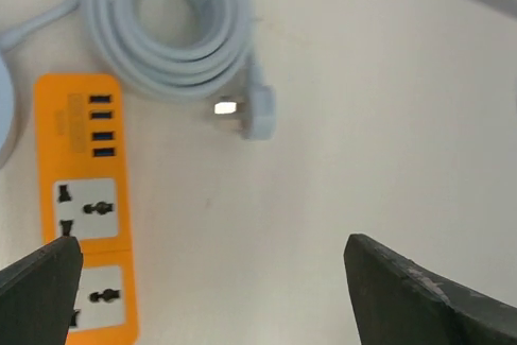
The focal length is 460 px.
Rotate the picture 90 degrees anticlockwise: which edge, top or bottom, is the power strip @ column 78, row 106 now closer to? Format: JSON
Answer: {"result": "bottom"}
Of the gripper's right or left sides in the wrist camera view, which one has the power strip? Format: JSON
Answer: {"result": "left"}
